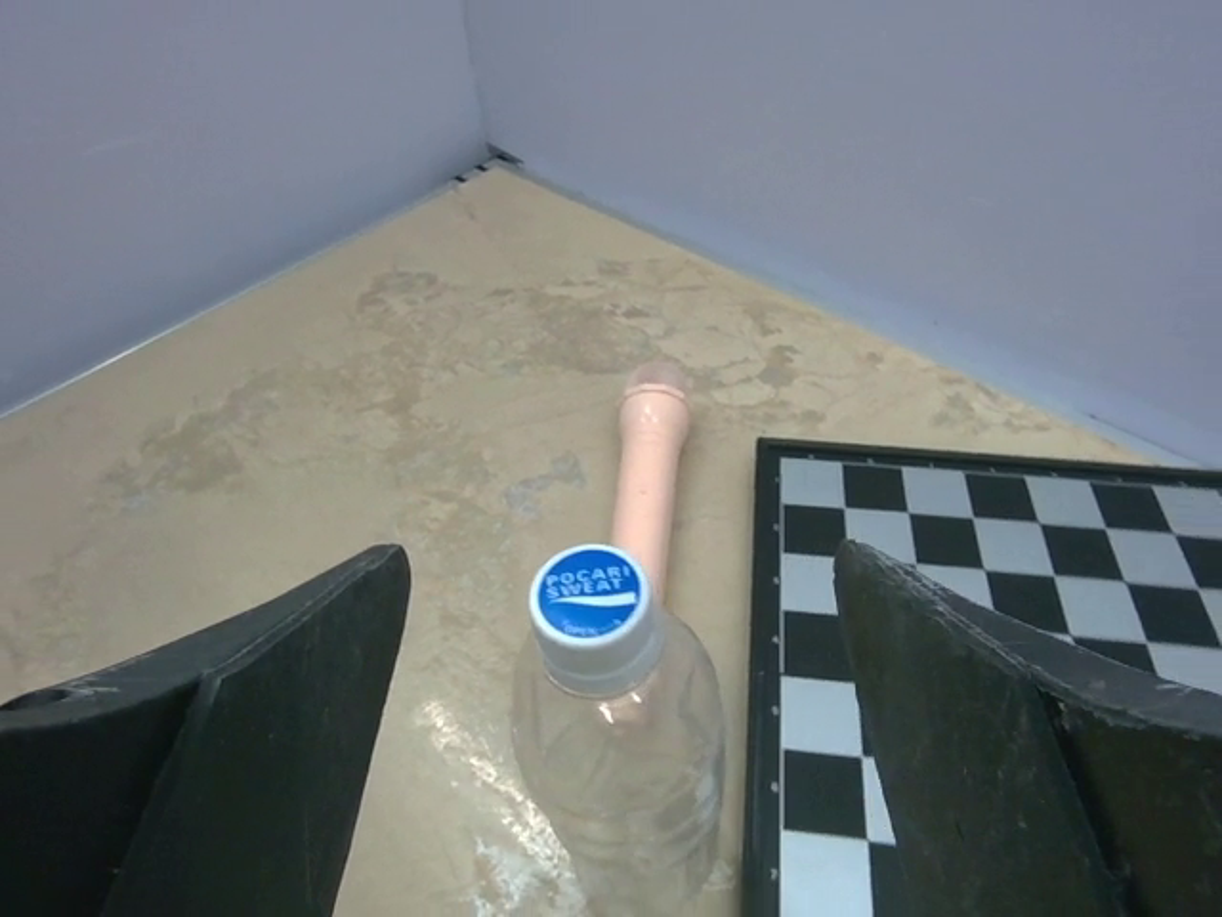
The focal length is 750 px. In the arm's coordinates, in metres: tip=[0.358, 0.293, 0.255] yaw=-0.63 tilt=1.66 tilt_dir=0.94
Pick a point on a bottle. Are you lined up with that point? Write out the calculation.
Bottle: pixel (617, 702)
Where the gripper would land if lowered straight down: (627, 647)
Offset right in the picture ≈ -0.004 m
Offset up in the picture ≈ -0.002 m
Picture right, in the arm's axes = (cos(yaw), sin(yaw)) = (cos(-0.63), sin(-0.63)) = (0.808, -0.589)
Picture up, in the arm's axes = (-sin(yaw), cos(yaw)) = (0.589, 0.808)
Move = offset right × picture right + offset up × picture up = -0.004 × (0.808, -0.589) + (-0.002) × (0.589, 0.808) = (-0.004, 0.001) m
Goal = tip + move = (0.358, 0.293) + (-0.004, 0.001) = (0.354, 0.294) m
Distance to move = √((-0.004)² + 0.001²) = 0.004 m
Lined up (within 0.02 m)? 0.004 < 0.02, so yes
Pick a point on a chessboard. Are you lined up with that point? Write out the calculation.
Chessboard: pixel (1100, 554)
Where the gripper would land if lowered straight down: (627, 647)
Offset right in the picture ≈ 0.245 m
Offset up in the picture ≈ 0.159 m
Picture right, in the arm's axes = (cos(yaw), sin(yaw)) = (cos(-0.63), sin(-0.63)) = (0.808, -0.589)
Picture up, in the arm's axes = (-sin(yaw), cos(yaw)) = (0.589, 0.808)
Move = offset right × picture right + offset up × picture up = 0.245 × (0.808, -0.589) + 0.159 × (0.589, 0.808) = (0.292, -0.016) m
Goal = tip + move = (0.358, 0.293) + (0.292, -0.016) = (0.650, 0.277) m
Distance to move = √(0.292² + (-0.016)²) = 0.292 m
Lined up (within 0.02 m)? 0.292 ≥ 0.02, so no
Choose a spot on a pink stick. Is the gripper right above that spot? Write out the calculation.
Pink stick: pixel (655, 419)
Where the gripper would land if lowered straight down: (627, 647)
Offset right in the picture ≈ 0.008 m
Offset up in the picture ≈ 0.249 m
Picture right, in the arm's axes = (cos(yaw), sin(yaw)) = (cos(-0.63), sin(-0.63)) = (0.808, -0.589)
Picture up, in the arm's axes = (-sin(yaw), cos(yaw)) = (0.589, 0.808)
Move = offset right × picture right + offset up × picture up = 0.008 × (0.808, -0.589) + 0.249 × (0.589, 0.808) = (0.153, 0.196) m
Goal = tip + move = (0.358, 0.293) + (0.153, 0.196) = (0.511, 0.489) m
Distance to move = √(0.153² + 0.196²) = 0.249 m
Lined up (within 0.02 m)? 0.249 ≥ 0.02, so no
